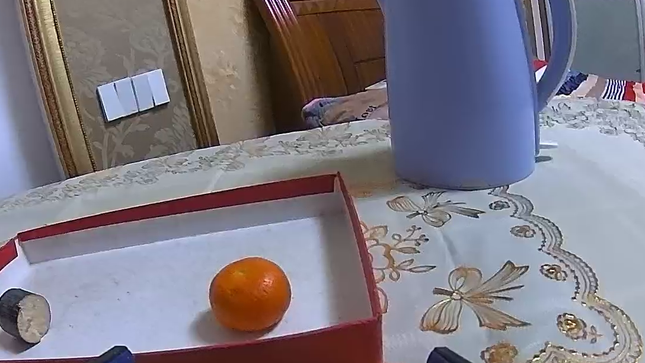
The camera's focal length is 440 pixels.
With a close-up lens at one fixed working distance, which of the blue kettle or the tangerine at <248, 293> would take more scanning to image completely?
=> The blue kettle
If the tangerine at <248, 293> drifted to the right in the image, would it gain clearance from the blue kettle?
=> No
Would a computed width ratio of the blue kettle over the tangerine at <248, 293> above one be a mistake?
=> No
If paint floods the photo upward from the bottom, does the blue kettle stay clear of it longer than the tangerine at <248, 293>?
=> Yes
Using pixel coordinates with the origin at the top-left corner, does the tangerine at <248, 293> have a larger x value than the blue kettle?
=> No
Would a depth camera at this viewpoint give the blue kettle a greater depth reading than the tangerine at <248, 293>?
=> Yes
